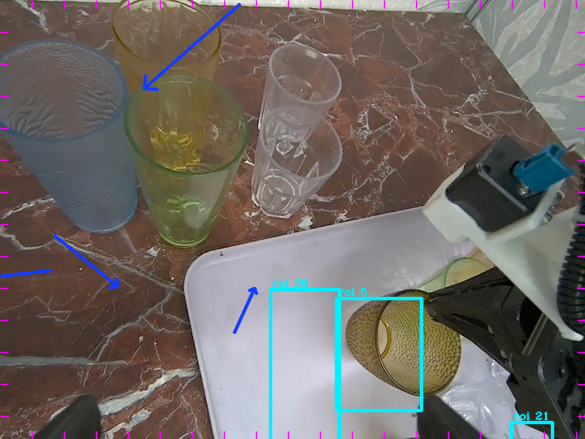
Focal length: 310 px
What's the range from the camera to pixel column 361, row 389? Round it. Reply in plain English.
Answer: I'd estimate 31 cm.
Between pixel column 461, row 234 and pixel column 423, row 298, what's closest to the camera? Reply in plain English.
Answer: The nearer one is pixel column 461, row 234.
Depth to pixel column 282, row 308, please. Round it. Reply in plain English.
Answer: Looks like 32 cm.
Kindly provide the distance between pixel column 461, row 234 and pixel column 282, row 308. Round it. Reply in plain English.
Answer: The distance is about 19 cm.
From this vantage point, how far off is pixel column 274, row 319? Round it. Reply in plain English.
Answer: Roughly 31 cm from the viewpoint.
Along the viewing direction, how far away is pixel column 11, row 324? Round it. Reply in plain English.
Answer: Close to 24 cm.
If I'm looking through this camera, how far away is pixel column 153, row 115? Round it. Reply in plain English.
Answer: Pixel column 153, row 115 sits about 23 cm away.
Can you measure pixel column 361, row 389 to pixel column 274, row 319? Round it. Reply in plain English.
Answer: 11 cm or so.
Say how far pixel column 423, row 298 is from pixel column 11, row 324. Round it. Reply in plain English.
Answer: Approximately 35 cm.
